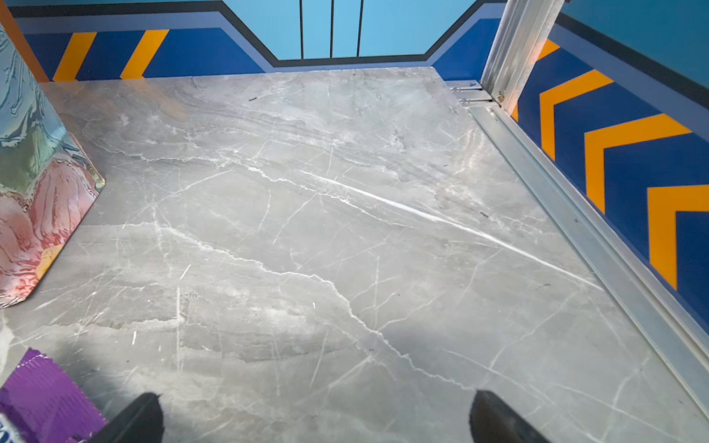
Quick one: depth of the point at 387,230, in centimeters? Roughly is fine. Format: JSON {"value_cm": 25}
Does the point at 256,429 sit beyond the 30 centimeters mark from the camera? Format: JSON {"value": false}
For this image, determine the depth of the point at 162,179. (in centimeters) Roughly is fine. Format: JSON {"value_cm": 26}
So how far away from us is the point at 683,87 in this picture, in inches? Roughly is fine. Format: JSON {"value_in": 11}
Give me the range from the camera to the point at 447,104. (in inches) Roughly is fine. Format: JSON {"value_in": 15}
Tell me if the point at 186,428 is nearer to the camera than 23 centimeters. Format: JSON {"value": true}
